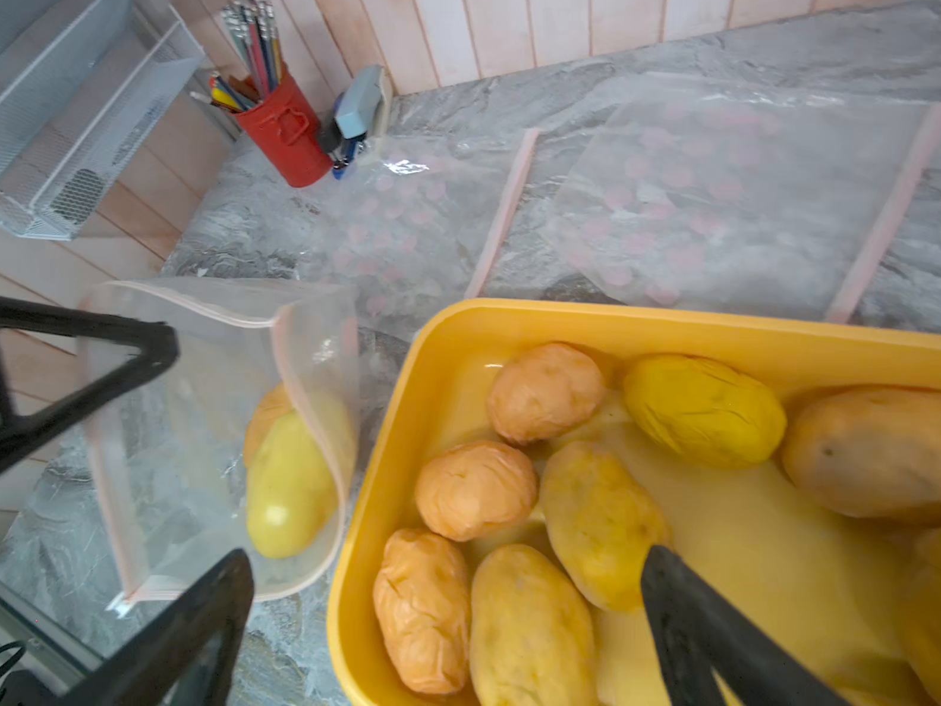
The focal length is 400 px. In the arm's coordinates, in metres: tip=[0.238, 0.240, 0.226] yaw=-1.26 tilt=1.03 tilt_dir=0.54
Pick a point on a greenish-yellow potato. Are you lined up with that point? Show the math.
Greenish-yellow potato: at (530, 642)
Going straight down, the gripper lands at: (553, 584)
Error right in the picture: about -0.012 m
Error up in the picture: about -0.025 m
Picture right, in the arm's axes = (cos(yaw), sin(yaw)) = (cos(-1.26), sin(-1.26)) = (0.306, -0.952)
Picture up, in the arm's axes = (-sin(yaw), cos(yaw)) = (0.952, 0.306)
Move = error right * picture right + error up * picture up = -0.012 * (0.306, -0.952) + (-0.025) * (0.952, 0.306) = (-0.027, 0.004) m
Goal = tip + move = (0.238, 0.240) + (-0.027, 0.004) = (0.211, 0.244) m
Distance to move = sqrt((-0.027)^2 + 0.004^2) = 0.027 m
Lined up (within 0.02 m)? 0.027 >= 0.02, so no
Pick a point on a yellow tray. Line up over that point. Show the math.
Yellow tray: at (803, 565)
Going straight down, the gripper lands at: (553, 584)
Error right in the picture: about 0.137 m
Error up in the picture: about 0.010 m
Picture right, in the arm's axes = (cos(yaw), sin(yaw)) = (cos(-1.26), sin(-1.26)) = (0.306, -0.952)
Picture up, in the arm's axes = (-sin(yaw), cos(yaw)) = (0.952, 0.306)
Move = error right * picture right + error up * picture up = 0.137 * (0.306, -0.952) + 0.010 * (0.952, 0.306) = (0.051, -0.127) m
Goal = tip + move = (0.238, 0.240) + (0.051, -0.127) = (0.289, 0.113) m
Distance to move = sqrt(0.051^2 + (-0.127)^2) = 0.137 m
Lined up before moving (within 0.02 m)? 0.137 >= 0.02, so no
